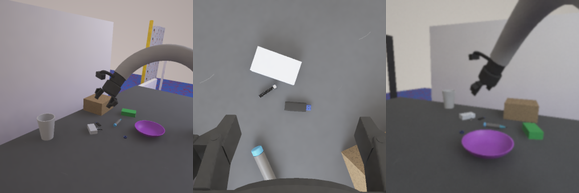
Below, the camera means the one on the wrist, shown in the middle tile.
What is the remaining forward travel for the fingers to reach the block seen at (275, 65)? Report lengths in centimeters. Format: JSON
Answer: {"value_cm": 12}
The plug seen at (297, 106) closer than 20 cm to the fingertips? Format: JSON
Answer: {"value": true}
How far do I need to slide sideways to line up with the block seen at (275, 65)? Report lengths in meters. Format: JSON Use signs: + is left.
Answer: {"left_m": 0.03}
